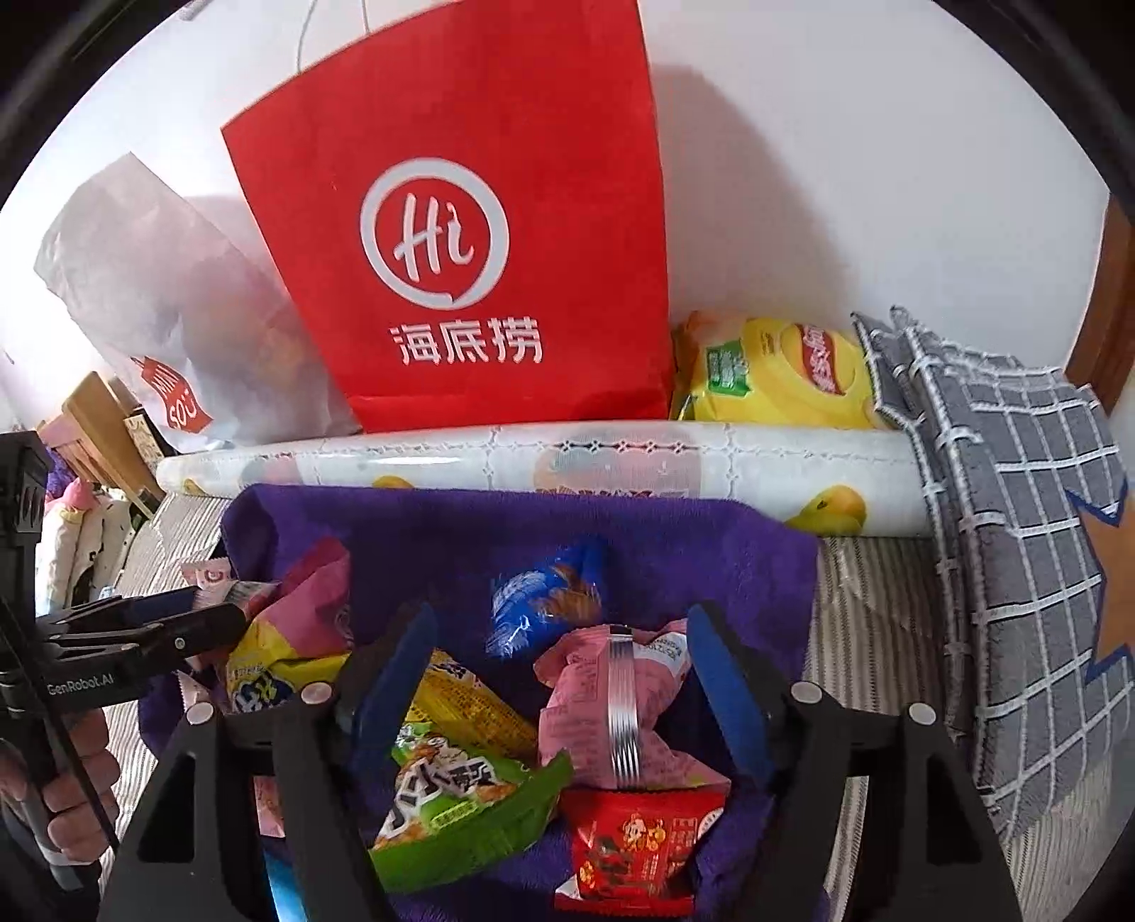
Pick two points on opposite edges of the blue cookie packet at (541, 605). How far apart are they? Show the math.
Actual size ~ 5.9 cm
Edges: (492, 630), (602, 576)
Size in pixels = sqrt((602 - 492)**2 + (630 - 576)**2) = 123 px
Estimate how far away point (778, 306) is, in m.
0.278
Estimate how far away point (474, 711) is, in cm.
15.1
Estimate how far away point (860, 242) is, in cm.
22.0
